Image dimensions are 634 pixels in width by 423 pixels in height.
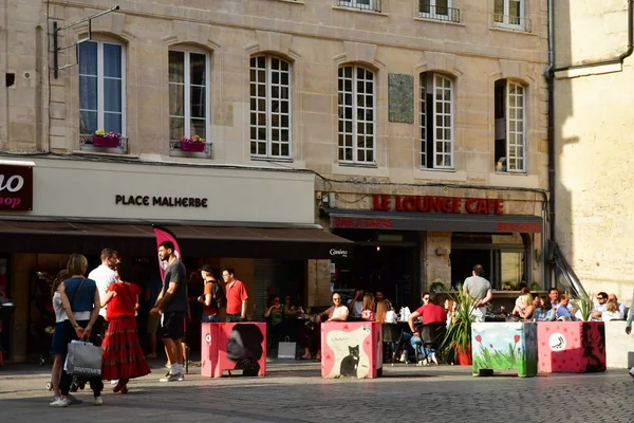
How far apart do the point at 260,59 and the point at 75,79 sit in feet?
13.2

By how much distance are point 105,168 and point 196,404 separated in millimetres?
10197

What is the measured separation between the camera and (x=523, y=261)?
29984mm

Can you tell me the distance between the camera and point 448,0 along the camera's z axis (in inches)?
1147

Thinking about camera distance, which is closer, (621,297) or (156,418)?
(156,418)

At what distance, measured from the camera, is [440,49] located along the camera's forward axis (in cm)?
2872

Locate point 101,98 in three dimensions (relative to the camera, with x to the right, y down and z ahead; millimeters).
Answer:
(-3746, -1960, 24578)

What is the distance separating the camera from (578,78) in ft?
97.5

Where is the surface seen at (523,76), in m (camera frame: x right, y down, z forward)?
(4.38, -2.85, 29.89)

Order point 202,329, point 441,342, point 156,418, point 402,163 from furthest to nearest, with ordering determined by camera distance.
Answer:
point 402,163 > point 441,342 > point 202,329 > point 156,418

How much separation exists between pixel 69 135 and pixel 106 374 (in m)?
9.16

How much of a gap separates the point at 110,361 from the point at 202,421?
308cm

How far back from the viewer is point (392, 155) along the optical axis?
91.8ft

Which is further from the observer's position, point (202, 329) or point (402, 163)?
point (402, 163)

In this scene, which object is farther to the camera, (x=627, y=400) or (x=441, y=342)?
(x=441, y=342)

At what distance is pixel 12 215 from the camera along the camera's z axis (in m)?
23.0

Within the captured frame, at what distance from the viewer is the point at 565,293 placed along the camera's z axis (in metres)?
27.7

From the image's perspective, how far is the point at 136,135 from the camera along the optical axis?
24703 mm

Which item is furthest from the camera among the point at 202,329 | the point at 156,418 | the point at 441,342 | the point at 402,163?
the point at 402,163

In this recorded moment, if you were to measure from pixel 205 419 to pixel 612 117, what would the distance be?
18023 millimetres

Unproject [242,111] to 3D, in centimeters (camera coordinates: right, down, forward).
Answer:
(-138, -185, 2609)

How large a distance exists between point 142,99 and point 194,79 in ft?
4.43

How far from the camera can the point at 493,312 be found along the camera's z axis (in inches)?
1073
